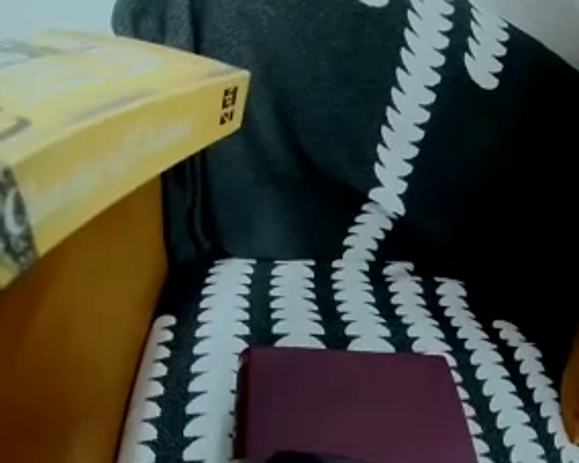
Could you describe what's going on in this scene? A chair or sofa covered in dark fabric with white scalloped stripes fills most of the view. A flat maroon object lies on the seat, and a thick yellow book juts in from the left above an orange-brown surface.
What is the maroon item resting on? The black and white patterned seat
Camera-to-point 37,211 range? [cm] 6.8
What's the straight distance from point 304,125 over to point 437,300? [cm] 23.5
From the camera, how far is the seat @ 502,372? [cm] 24.8
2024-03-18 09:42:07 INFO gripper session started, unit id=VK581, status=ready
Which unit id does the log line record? The log line records the unit id VK581.
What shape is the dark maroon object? It looks rectangular, with straight edges and a flat top.
